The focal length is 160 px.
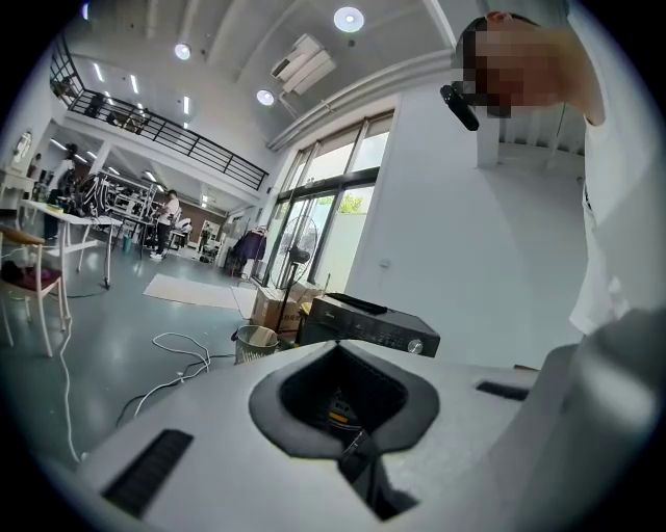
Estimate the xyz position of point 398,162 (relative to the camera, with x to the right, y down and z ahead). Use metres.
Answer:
(0.816, -1.304, 1.742)

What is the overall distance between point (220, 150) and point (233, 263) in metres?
3.95

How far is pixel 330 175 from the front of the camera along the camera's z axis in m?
3.23

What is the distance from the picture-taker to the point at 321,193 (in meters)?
3.18

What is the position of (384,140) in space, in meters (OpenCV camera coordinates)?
(0.940, -2.321, 2.446)

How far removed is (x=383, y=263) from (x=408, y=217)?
551 mm

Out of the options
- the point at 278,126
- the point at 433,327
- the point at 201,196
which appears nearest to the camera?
the point at 433,327

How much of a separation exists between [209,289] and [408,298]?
326.0cm

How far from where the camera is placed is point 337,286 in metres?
2.34

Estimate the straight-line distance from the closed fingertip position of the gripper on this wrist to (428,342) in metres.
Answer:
0.65

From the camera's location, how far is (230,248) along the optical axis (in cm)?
484.0

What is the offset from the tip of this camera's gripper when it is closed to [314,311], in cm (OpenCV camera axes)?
(-10.5, 18.1, 63.6)

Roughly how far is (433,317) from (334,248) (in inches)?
70.87

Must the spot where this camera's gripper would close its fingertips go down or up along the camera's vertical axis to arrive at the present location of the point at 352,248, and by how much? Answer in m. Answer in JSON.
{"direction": "up", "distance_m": 0.274}

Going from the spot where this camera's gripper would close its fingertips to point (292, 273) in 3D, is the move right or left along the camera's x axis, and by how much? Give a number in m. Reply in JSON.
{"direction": "left", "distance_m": 0.443}

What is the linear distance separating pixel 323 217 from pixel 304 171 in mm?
2079

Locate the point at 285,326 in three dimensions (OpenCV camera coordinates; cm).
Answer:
(-60.6, 78.8, 182.3)

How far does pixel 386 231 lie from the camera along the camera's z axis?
165.3 centimetres

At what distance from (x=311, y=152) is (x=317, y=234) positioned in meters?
3.05

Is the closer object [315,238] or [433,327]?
[433,327]

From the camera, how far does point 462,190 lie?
3.908 feet

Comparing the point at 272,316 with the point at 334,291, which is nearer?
the point at 272,316

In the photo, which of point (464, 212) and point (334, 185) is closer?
point (464, 212)

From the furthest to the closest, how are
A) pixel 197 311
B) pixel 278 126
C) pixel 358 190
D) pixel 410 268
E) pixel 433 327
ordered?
pixel 278 126 → pixel 358 190 → pixel 197 311 → pixel 410 268 → pixel 433 327

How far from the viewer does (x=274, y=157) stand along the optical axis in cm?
529.5

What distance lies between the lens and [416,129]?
1.65 metres

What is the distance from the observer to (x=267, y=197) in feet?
14.87
